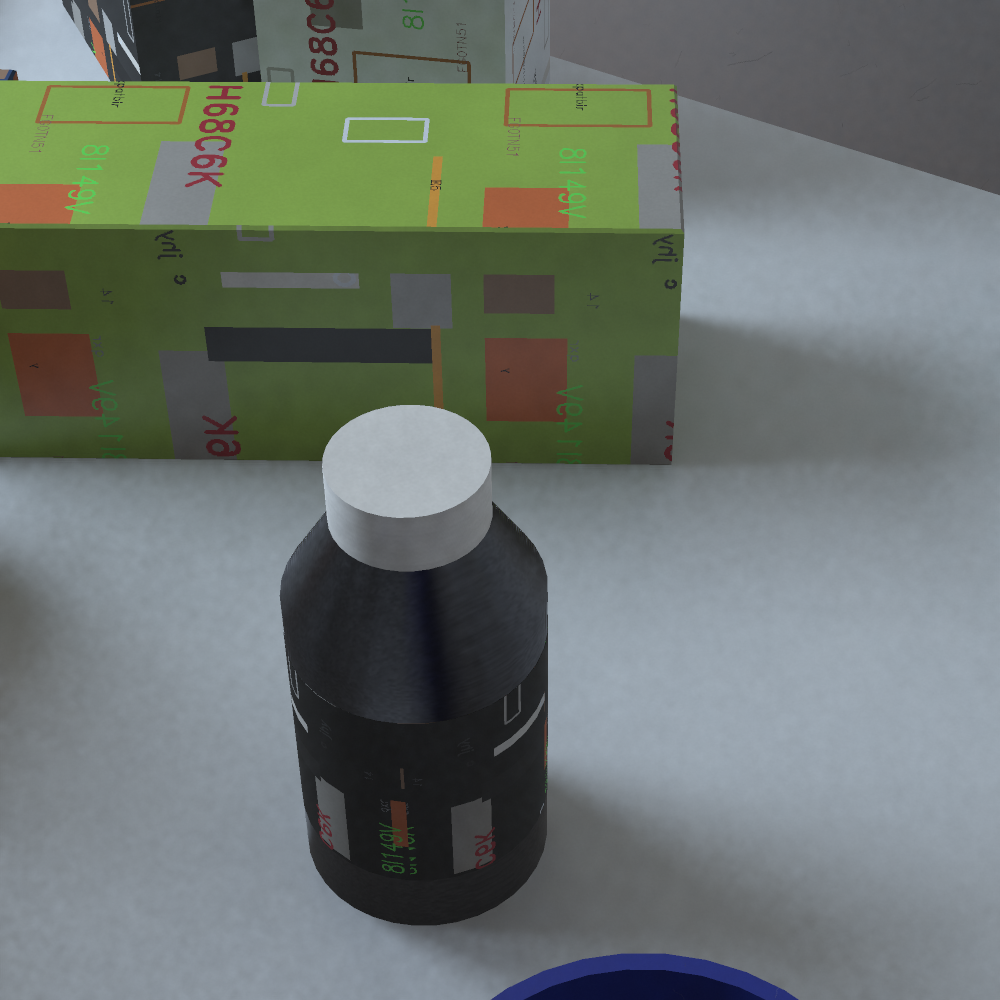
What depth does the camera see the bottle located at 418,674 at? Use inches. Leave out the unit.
15.1

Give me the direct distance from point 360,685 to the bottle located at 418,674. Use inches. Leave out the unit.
0.4

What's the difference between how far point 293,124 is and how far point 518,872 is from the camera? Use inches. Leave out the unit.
3.2

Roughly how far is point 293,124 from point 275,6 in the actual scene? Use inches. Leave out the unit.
3.0

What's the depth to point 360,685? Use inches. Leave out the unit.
15.2

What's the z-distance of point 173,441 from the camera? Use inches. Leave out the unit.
21.0

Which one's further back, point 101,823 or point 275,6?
point 275,6

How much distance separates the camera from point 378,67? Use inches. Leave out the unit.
23.1

